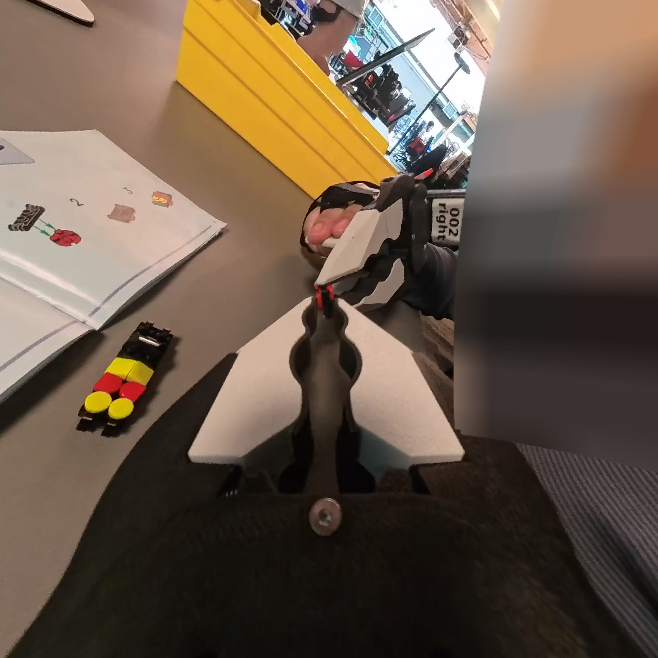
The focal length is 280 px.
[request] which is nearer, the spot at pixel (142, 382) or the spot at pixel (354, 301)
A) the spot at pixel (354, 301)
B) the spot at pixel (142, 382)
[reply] B)
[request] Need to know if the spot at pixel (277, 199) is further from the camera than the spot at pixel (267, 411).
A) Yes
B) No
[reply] A)
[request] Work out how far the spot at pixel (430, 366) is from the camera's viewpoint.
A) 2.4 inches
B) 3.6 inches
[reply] B)
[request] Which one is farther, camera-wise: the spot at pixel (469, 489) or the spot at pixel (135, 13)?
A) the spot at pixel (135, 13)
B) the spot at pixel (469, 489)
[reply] A)
